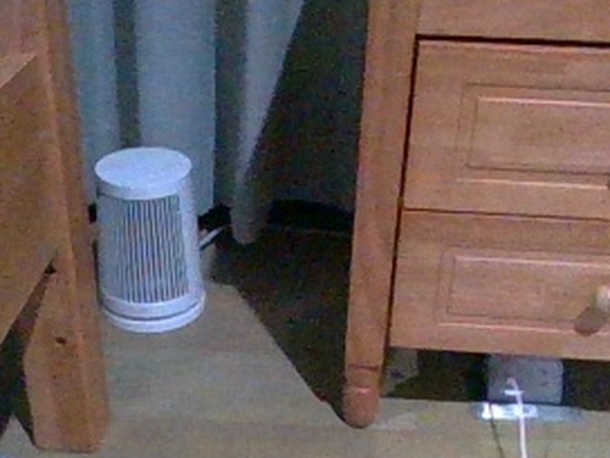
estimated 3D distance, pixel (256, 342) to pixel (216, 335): 5.0 cm.
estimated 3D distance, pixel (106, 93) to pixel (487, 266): 49.1 cm.
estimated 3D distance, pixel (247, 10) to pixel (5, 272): 49.3 cm.
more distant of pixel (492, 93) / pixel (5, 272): Pixel (492, 93).
